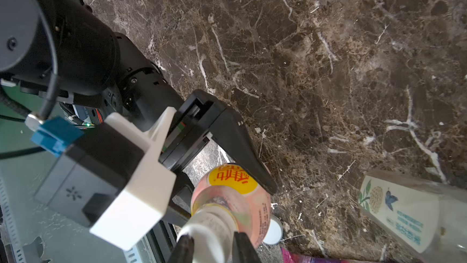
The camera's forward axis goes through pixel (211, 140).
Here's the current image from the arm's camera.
In the camera frame (x right, y down, z forward), what are the coordinates of the pink bottle if the origin is placed at the point where the gripper's fingertips meet? Use centimeters.
1.1, -0.8, 3.8
